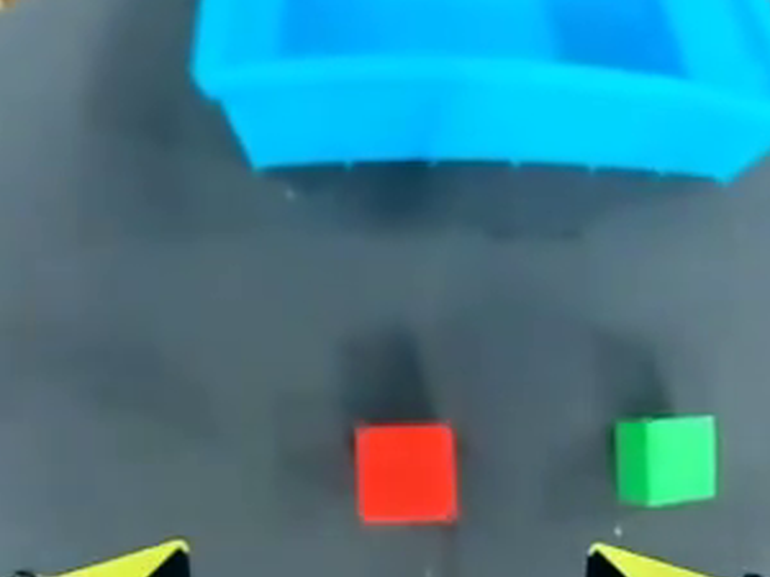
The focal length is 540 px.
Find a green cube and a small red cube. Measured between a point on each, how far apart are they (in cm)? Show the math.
Green cube: at (663, 455), depth ~ 17.1 cm
Small red cube: at (401, 462), depth ~ 16.8 cm
Gap across the image ~ 9.3 cm
Depth gap = 17.1 - 16.8 = 0.3 cm
Total distance = sqrt(gap across the image**2 + depth gap**2) = sqrt(9.3**2 + 0.3**2) = 9.3 cm
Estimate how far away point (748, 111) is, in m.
0.147
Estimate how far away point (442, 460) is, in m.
0.168
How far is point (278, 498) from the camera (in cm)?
19.3
